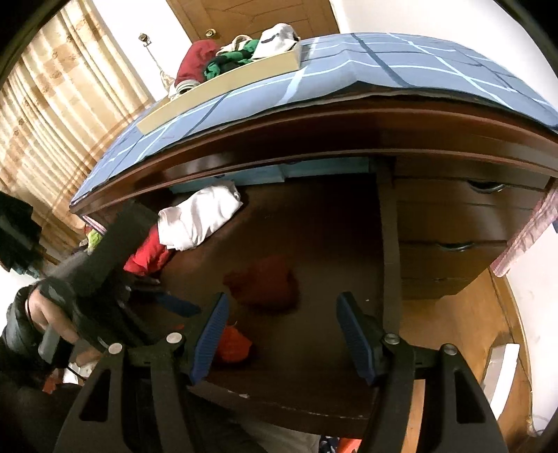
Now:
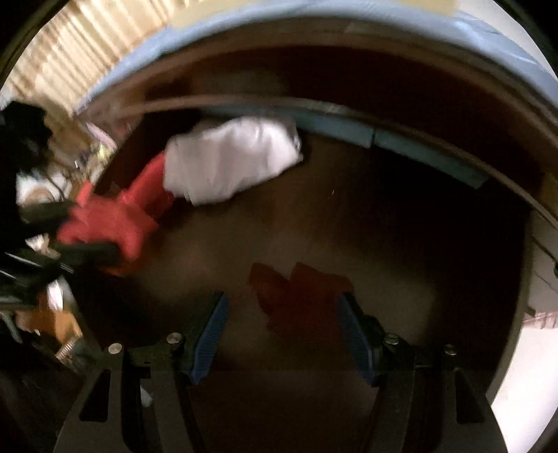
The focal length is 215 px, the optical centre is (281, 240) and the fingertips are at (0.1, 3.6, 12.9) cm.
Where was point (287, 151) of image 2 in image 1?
[232, 202]
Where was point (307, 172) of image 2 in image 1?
[248, 210]
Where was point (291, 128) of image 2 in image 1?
[231, 187]
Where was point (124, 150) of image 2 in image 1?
[117, 229]
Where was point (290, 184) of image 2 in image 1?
[240, 221]
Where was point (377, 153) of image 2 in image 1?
[290, 182]
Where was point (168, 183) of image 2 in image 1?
[162, 239]
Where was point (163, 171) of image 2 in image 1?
[157, 234]
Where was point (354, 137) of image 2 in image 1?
[272, 178]
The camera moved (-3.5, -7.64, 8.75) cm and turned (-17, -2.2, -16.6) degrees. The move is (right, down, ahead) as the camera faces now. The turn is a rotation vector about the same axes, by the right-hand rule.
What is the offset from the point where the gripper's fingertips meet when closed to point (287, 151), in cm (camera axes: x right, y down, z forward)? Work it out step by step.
Same point in image 1: (232, 202)
Lens distortion: small
With the camera's turn undone = (232, 202) rotated by (17, 2.2, 16.6) degrees = (260, 119)
Disparity in y = 119 - 151 = -32 px
Pixels from centre = 119 - 240 = -121 px
Depth = (focal length × move down - pixels from centre × move ahead) / disparity = (215 × (-7.64) - (-121) × 8.75) / (-32) = (-1642.6 - (-1058.75)) / (-32) = -583.85 / (-32) = 18.2 cm
Right of the camera ≈ 0.5 cm
Down from the camera ≈ -8.0 cm
Offset = (right, down, depth) - fingertips = (0.5, -8.0, 18.2) - (0.1, 3.6, 12.9) = (0.4, -11.6, 5.3) cm
Between the fingers? no
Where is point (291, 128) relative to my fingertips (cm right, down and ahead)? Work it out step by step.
Same point in image 1: (231, 187)
Lens distortion: too large to triangulate
Depth ≈ 19.4 cm
Right of the camera ≈ 1.0 cm
Down from the camera ≈ -11.2 cm
Offset = (right, down, depth) - fingertips = (1.0, -11.2, 19.4) - (0.1, 3.6, 12.9) = (0.9, -14.8, 6.5) cm
Between the fingers? no
